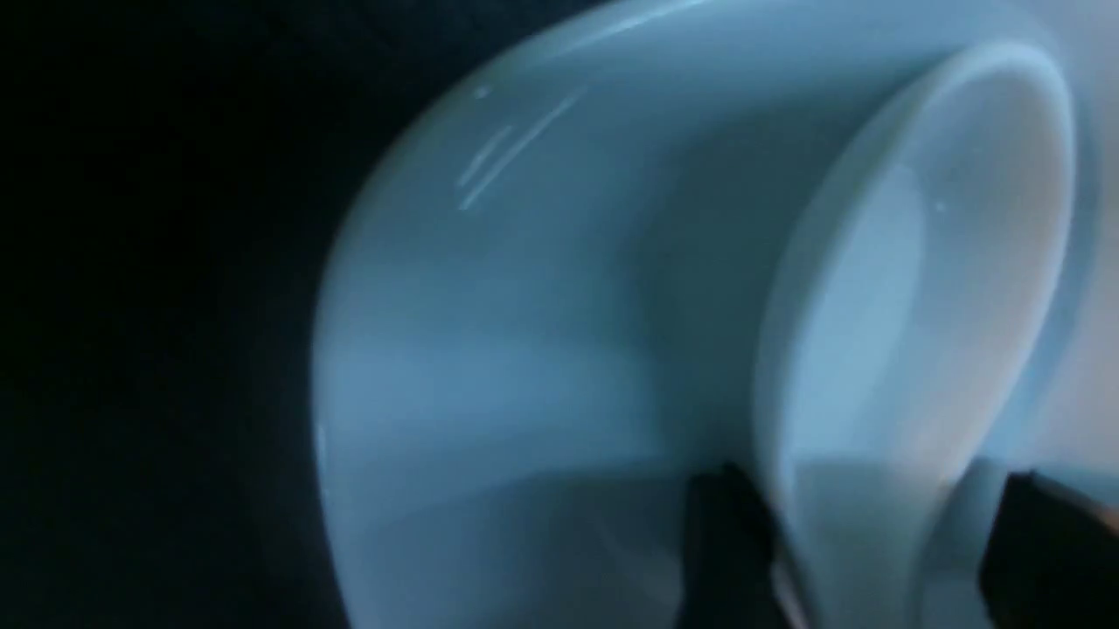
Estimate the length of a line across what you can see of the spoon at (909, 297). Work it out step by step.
Real span ≈ 8.6 cm
Opposite edges: (796, 566), (1016, 43)
Span in pixels = sqrt((1016 - 796)^2 + (566 - 43)^2) = 567 px
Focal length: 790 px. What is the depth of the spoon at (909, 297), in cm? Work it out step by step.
Depth = focal length * real span / span in pixels = 790 * 8.6 / 567 = 12.0 cm
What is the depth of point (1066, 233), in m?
0.129
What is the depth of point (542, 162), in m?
0.113
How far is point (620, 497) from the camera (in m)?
0.131
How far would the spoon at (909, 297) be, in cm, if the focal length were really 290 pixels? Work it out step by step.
Depth = focal length * real span / span in pixels = 290 * 8.6 / 567 = 4.4 cm
